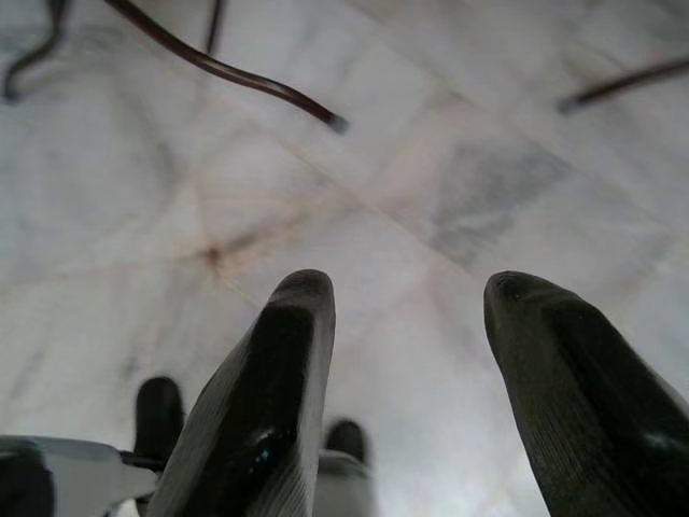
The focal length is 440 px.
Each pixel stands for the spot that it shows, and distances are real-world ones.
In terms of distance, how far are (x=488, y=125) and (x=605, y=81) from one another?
0.840 feet

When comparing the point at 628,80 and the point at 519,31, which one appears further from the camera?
the point at 519,31

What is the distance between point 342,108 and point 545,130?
1.217 ft

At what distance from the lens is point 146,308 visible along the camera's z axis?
0.71m

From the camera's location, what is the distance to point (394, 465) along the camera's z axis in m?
0.61

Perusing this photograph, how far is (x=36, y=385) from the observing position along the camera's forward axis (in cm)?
69.1

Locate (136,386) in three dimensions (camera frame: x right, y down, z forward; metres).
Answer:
(-0.322, 0.206, 0.671)

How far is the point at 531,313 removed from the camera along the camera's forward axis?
7.5 centimetres

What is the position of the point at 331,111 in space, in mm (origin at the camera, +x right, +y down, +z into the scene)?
(-21, -242, 739)

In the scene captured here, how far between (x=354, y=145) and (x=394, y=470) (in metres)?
0.52

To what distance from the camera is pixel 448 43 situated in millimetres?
832

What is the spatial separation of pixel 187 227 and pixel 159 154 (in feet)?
0.56

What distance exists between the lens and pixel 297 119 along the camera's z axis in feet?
2.59

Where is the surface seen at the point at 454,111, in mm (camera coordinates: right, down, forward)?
(204, -260, 791)

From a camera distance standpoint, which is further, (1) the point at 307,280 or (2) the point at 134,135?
(2) the point at 134,135

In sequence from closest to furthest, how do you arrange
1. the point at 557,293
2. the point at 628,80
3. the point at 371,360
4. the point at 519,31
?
the point at 557,293
the point at 371,360
the point at 628,80
the point at 519,31

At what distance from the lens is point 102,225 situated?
781 mm

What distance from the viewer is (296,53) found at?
0.83 m

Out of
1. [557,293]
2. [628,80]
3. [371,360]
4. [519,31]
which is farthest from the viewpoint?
[519,31]

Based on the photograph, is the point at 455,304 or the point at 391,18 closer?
the point at 455,304

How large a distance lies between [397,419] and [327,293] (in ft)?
1.94

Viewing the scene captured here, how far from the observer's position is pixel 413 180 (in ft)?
2.41

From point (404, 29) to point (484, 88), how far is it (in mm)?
197
